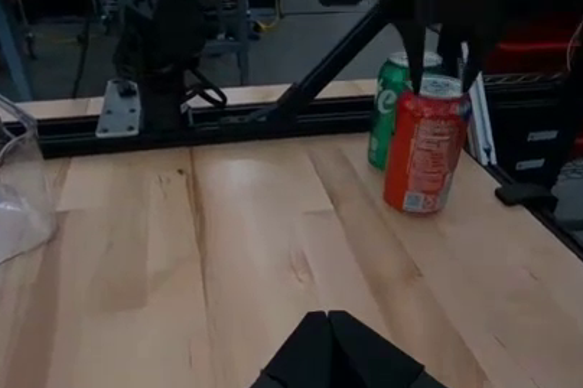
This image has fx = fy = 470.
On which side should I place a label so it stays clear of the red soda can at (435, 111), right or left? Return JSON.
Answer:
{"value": "left"}
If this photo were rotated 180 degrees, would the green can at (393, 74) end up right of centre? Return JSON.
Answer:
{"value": "no"}
